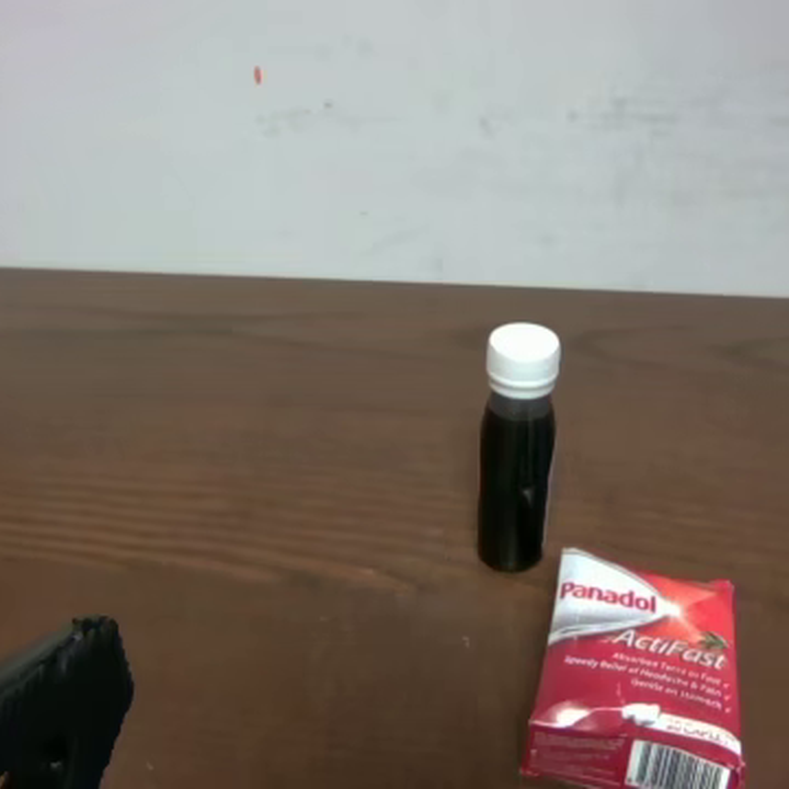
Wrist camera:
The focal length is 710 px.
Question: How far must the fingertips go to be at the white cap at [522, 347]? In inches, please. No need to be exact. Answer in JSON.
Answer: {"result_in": 8}

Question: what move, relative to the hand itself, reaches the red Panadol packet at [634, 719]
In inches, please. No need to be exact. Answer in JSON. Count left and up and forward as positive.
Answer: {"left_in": -2, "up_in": -5, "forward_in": 4}

